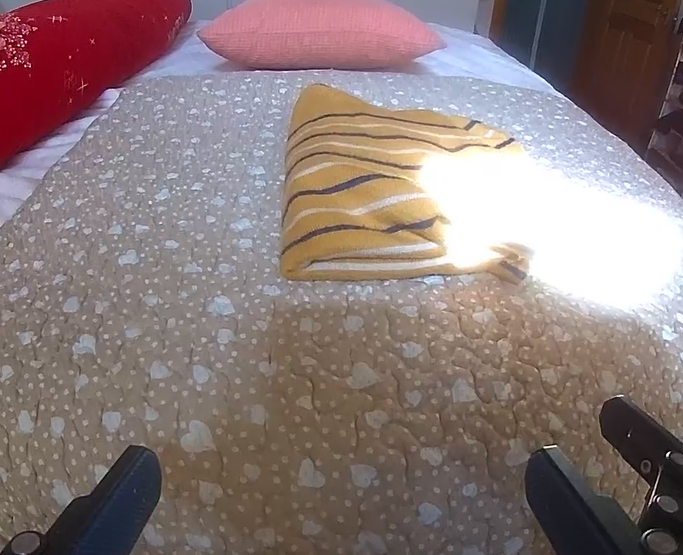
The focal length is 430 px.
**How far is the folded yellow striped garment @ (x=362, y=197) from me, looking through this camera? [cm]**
Close to 29.7 cm.

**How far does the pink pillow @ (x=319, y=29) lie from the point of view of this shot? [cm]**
Estimated at 62.4 cm.

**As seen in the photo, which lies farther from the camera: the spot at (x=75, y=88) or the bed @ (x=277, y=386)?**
the spot at (x=75, y=88)

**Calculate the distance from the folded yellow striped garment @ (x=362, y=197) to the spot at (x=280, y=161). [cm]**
It comes to 13.3 cm.

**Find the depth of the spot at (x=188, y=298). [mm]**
That's 252 mm.

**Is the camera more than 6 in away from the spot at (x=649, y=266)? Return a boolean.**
true

